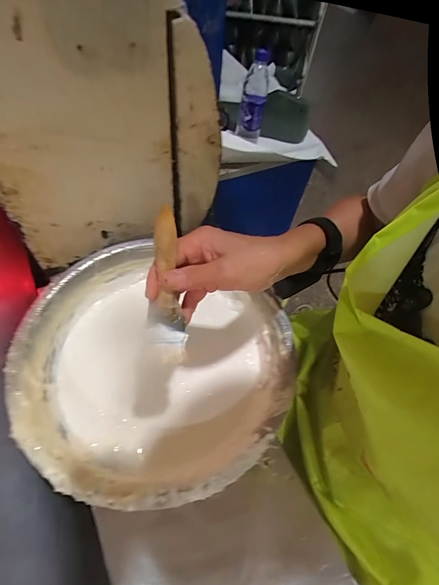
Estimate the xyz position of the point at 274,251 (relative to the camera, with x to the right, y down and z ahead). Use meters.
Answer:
(0.050, -0.038, 0.285)

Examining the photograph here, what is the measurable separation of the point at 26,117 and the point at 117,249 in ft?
0.62

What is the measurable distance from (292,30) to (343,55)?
17.34 inches

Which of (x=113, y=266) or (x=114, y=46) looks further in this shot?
(x=113, y=266)

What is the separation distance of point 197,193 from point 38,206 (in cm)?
23.0

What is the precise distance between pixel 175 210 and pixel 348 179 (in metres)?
1.80

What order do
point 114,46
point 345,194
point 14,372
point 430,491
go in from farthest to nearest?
point 345,194
point 14,372
point 114,46
point 430,491

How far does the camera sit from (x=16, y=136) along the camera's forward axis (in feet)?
1.05

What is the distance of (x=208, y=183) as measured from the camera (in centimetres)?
50.0

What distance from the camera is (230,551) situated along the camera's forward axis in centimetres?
35.9

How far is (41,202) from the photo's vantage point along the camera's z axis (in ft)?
1.29

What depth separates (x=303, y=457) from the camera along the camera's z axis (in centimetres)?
42.3

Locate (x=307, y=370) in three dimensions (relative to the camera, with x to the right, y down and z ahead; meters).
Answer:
(0.127, 0.112, 0.445)

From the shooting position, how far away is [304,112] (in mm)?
860

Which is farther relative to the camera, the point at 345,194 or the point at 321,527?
the point at 345,194

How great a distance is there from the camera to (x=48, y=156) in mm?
351

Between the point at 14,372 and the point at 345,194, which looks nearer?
the point at 14,372

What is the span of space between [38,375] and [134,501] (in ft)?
0.61

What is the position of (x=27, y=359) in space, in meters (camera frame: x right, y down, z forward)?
(-0.228, 0.080, 0.369)

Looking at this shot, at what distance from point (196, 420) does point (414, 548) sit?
269mm

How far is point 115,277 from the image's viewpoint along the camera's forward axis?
47.2 centimetres

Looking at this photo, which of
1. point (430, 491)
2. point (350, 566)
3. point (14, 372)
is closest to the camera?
point (430, 491)

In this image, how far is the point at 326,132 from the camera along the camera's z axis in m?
1.67
